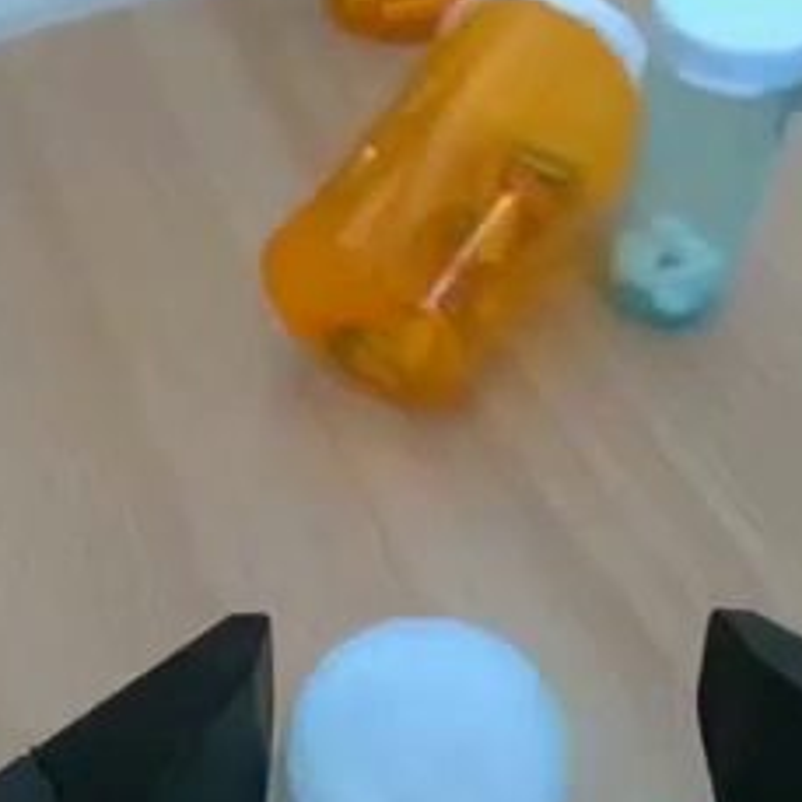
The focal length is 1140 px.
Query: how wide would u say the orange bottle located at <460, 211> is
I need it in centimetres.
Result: about 4.3 centimetres
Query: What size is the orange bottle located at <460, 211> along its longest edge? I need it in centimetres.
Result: about 7.8 centimetres
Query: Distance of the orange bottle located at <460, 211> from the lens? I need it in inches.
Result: about 7.3 inches
